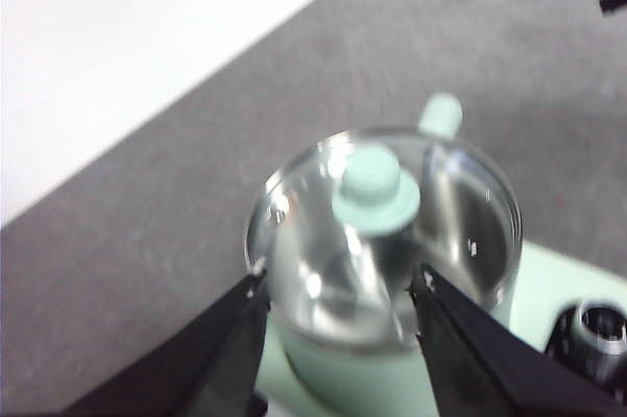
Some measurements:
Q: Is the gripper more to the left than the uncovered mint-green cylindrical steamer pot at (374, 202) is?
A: yes
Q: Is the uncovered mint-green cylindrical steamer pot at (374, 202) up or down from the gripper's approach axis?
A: down
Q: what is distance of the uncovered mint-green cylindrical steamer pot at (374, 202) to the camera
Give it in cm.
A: 24.9
